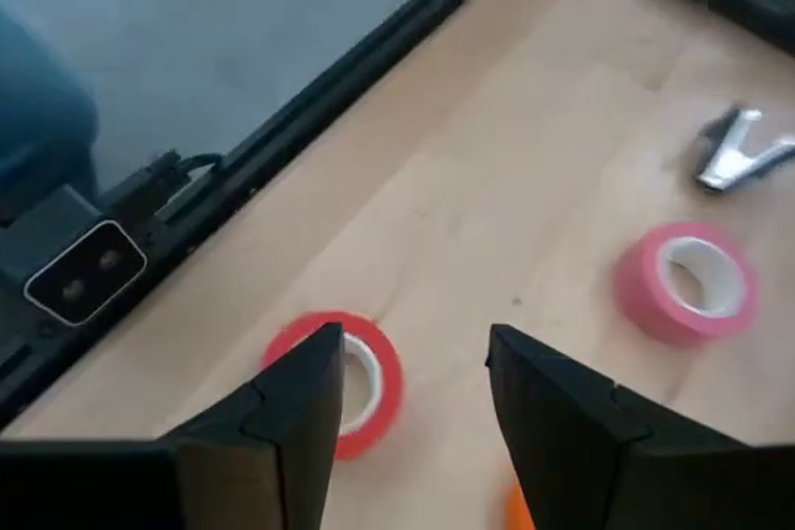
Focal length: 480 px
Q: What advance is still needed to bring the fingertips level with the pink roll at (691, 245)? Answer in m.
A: 0.139
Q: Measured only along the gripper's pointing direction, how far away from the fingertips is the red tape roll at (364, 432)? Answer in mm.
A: 62
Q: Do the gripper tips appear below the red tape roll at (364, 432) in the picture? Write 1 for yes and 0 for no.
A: 0
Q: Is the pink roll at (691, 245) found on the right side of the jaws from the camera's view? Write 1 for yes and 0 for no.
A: 1
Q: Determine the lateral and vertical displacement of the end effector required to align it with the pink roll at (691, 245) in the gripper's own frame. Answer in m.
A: 0.153 right / 0.022 down
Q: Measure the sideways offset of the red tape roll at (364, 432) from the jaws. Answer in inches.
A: 0.6 left
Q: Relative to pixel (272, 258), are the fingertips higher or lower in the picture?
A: lower
